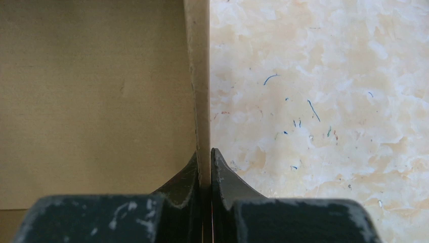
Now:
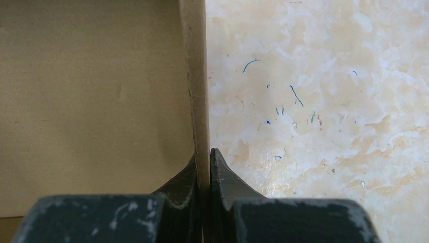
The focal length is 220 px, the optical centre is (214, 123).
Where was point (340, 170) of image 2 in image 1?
[356, 187]
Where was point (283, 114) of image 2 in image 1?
[300, 126]
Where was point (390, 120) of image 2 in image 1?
[407, 142]
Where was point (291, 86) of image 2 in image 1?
[308, 101]
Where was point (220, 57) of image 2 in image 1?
[243, 70]
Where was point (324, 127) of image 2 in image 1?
[340, 142]
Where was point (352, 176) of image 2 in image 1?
[369, 194]
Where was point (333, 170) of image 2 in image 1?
[349, 186]
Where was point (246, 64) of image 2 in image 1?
[266, 78]
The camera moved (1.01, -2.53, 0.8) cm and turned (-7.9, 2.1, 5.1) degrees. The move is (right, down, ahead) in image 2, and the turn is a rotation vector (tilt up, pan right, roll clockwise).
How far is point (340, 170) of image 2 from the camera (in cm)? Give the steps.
Match in image 1: (356, 187)
Lens distortion: small
Corrected for the turn = (356, 187) rotated by (7.9, -2.1, -5.1) degrees = (345, 142)
Disparity in y = 142 − 170 = -28 px
Pixels from centre = 142 − 123 = 19 px
Depth = (focal length × move down − pixels from centre × move ahead) ÷ disparity = (220 × (-2.53) − 19 × 0.8) ÷ (-28) = (-556.6 − 15.2) ÷ (-28) = -571.8 ÷ (-28) = 20.4 cm
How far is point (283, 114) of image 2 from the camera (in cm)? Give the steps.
Match in image 1: (300, 126)
Lens distortion: small
Corrected for the turn = (300, 126) rotated by (7.9, -2.1, -5.1) degrees = (290, 88)
Disparity in y = 88 − 114 = -26 px
Pixels from centre = 88 − 123 = -35 px
Depth = (focal length × move down − pixels from centre × move ahead) ÷ disparity = (220 × (-2.53) − (-35) × 0.8) ÷ (-26) = (-556.6 − (-28)) ÷ (-26) = -528.6 ÷ (-26) = 20.3 cm
